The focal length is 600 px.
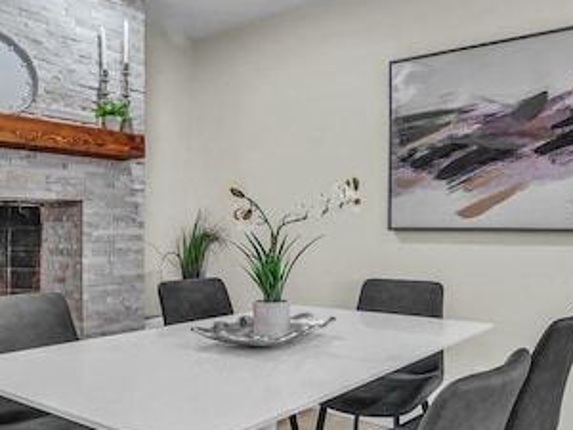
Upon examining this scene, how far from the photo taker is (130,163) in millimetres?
3553

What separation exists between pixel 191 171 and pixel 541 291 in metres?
2.51

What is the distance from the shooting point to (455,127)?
313 centimetres

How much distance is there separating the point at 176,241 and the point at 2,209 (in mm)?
1243

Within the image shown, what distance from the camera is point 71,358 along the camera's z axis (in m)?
1.67

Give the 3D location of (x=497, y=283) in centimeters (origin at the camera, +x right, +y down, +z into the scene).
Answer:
(105, 35, 302)

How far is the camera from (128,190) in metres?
3.53

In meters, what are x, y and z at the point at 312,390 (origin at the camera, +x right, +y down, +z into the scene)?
(0.06, 0.40, 1.34)

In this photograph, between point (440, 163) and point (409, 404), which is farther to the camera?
point (440, 163)

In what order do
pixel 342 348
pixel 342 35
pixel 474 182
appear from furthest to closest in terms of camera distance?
pixel 342 35, pixel 474 182, pixel 342 348

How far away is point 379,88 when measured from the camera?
345 centimetres

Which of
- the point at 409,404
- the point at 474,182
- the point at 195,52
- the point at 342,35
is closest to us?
the point at 409,404

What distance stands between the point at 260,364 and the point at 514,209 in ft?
5.96

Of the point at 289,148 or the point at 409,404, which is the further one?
the point at 289,148

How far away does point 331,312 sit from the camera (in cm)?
258

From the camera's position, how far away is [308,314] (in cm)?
235

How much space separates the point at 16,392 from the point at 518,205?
94.3 inches

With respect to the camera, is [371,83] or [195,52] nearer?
[371,83]

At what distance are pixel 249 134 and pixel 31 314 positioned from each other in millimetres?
2251

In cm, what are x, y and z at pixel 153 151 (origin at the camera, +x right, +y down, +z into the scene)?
(-92, -43, 414)

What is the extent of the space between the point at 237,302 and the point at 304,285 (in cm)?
60

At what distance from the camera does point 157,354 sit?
5.71 ft

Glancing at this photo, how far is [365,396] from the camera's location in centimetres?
232
